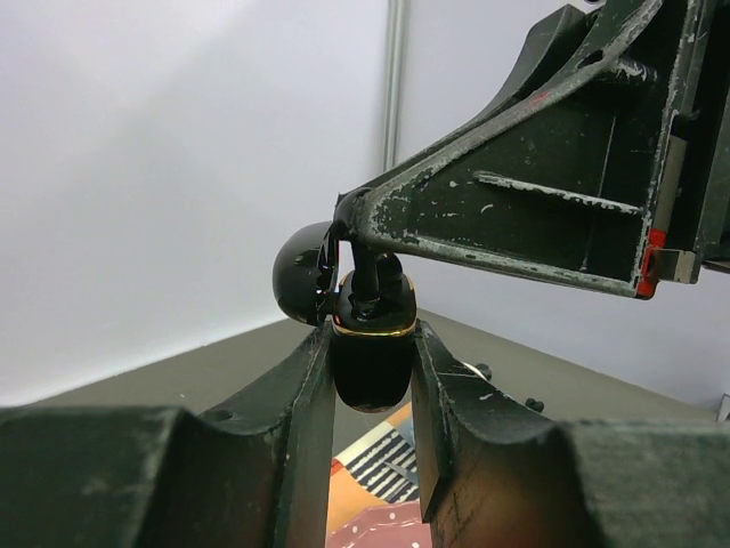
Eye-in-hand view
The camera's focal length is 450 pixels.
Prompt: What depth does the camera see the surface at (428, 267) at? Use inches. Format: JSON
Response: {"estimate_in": 41.6}

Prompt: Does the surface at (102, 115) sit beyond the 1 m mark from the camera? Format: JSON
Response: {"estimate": false}

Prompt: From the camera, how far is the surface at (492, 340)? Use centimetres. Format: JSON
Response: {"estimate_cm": 87.1}

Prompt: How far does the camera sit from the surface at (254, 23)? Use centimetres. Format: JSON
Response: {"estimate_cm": 74.6}

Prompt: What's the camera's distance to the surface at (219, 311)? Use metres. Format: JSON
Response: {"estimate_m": 0.832}

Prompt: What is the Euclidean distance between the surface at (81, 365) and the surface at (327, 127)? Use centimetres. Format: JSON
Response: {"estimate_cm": 61.8}

